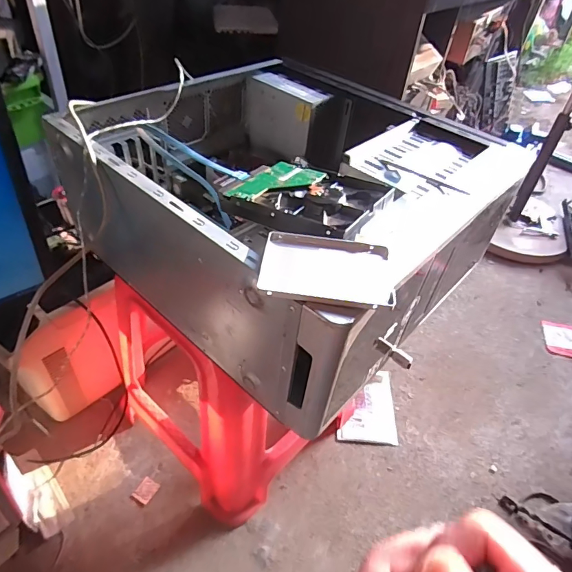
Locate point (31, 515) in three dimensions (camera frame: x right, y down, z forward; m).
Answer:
(-0.449, 0.407, 0.746)

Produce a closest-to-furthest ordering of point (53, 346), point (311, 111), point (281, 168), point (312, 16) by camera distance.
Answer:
point (281, 168)
point (311, 111)
point (53, 346)
point (312, 16)

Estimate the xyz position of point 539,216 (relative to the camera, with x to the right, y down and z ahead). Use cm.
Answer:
(92.8, -25.3, 154.5)

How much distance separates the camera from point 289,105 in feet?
2.14

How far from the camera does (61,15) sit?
1.04m

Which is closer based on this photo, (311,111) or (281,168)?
(281,168)

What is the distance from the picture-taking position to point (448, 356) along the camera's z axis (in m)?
1.11

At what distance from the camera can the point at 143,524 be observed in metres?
0.76

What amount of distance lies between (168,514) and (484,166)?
77.0 centimetres

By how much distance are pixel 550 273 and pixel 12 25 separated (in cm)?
174.0

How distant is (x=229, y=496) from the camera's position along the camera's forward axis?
768mm

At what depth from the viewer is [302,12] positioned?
3.752 ft

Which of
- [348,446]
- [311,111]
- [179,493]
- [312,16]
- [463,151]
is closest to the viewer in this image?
[463,151]

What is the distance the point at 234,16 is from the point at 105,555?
6.054 feet

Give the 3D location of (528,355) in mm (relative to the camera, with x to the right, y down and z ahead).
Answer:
(650, 187, 1131)

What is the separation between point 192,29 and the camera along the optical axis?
175.3 cm

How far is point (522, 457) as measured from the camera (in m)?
0.91

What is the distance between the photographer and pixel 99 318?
74.6 centimetres

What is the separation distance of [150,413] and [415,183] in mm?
594

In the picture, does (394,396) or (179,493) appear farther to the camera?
(394,396)

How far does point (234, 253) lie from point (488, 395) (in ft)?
3.00

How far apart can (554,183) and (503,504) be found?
5.134 feet

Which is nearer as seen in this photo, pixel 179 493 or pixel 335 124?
pixel 335 124
